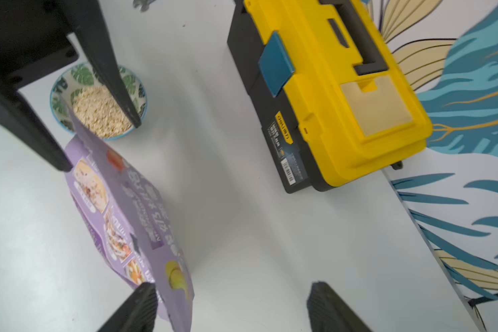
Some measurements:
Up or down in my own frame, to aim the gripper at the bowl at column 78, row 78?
up

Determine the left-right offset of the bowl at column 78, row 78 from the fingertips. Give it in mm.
235 mm to the left

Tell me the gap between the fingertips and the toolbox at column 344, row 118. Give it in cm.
approximately 23 cm

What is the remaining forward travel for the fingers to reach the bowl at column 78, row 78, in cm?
approximately 29 cm

